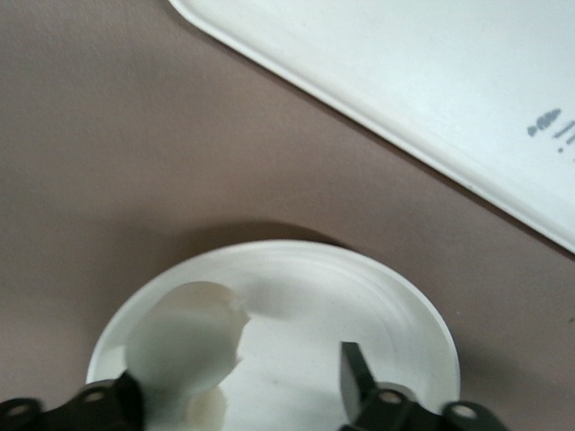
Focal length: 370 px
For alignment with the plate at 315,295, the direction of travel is right.
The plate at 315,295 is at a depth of 7.7 in.
